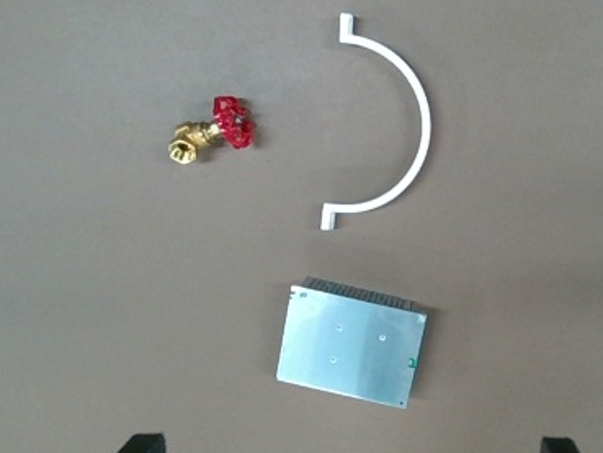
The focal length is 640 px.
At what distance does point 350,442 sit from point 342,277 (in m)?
0.176

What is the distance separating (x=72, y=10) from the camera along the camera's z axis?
639 millimetres

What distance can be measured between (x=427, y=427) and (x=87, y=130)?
45.2cm

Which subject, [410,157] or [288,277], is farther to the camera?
[288,277]

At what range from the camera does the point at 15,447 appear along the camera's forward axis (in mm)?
740

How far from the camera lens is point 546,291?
1.924ft

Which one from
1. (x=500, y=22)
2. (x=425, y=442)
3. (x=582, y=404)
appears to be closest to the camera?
(x=500, y=22)

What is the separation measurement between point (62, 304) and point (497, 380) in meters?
0.455

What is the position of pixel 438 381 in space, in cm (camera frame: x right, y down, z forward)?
(13.8, 15.7, 62.5)

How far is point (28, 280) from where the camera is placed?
2.300 feet

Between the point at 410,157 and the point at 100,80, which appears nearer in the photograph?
the point at 410,157

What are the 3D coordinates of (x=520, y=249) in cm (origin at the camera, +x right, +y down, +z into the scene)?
(21.0, 2.2, 58.5)

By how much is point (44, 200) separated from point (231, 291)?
210 mm

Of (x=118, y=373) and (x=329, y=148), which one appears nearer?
(x=329, y=148)

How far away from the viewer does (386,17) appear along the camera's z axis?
1.890 feet

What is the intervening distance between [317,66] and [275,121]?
0.066m

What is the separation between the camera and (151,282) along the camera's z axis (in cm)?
67.3

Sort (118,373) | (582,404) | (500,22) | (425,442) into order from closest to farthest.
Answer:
(500,22)
(582,404)
(425,442)
(118,373)

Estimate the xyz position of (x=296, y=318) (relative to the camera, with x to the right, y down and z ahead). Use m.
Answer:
(-0.003, 0.087, 0.609)

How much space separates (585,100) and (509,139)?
78 mm

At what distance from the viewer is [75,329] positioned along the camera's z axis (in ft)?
2.297

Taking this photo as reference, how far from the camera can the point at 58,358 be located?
0.710 m

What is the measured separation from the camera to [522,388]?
0.607 meters
